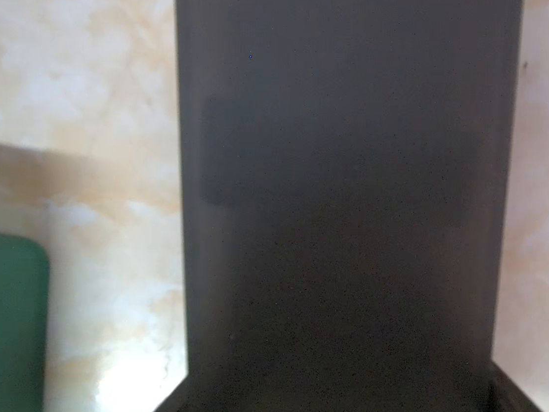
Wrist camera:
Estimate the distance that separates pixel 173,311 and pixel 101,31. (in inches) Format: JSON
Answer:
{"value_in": 2.9}
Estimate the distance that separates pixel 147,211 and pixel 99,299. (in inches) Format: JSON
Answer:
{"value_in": 1.1}
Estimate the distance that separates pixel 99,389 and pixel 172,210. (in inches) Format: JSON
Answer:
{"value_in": 2.1}
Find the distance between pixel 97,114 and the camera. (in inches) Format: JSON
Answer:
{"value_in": 3.9}
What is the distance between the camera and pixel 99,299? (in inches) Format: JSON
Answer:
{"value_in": 4.2}
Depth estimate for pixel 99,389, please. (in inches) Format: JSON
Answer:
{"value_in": 4.3}
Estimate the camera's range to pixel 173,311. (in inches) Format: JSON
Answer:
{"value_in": 4.1}
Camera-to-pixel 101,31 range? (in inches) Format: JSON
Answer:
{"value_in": 3.8}
